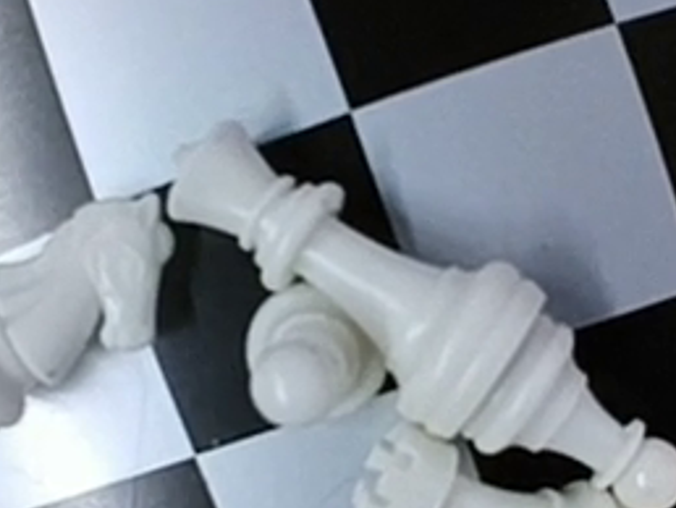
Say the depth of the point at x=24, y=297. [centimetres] It's about 9.4 centimetres away.
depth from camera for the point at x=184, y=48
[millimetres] It's about 101 millimetres away.
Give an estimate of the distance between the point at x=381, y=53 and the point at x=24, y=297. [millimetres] It's about 48 millimetres.
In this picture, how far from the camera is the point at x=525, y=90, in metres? I'd say 0.097 metres.
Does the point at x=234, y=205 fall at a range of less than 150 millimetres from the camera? Yep.
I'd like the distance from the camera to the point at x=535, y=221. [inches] The point at x=535, y=221 sits about 3.8 inches away.
